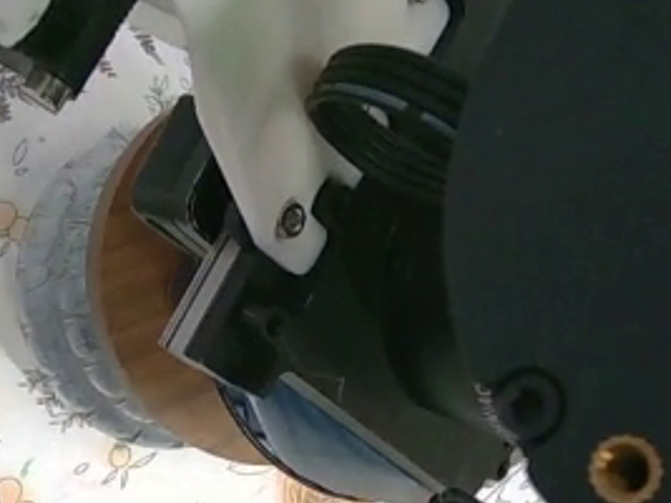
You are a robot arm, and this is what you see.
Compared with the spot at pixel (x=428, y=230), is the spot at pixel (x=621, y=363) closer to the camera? yep
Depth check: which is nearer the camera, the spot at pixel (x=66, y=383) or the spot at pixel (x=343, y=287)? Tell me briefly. Looks like the spot at pixel (x=343, y=287).
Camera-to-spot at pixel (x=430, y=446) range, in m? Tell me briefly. Estimated at 0.179 m.
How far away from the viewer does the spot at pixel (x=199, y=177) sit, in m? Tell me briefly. Somewhere near 0.161 m.
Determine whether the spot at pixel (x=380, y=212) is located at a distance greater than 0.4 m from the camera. nope
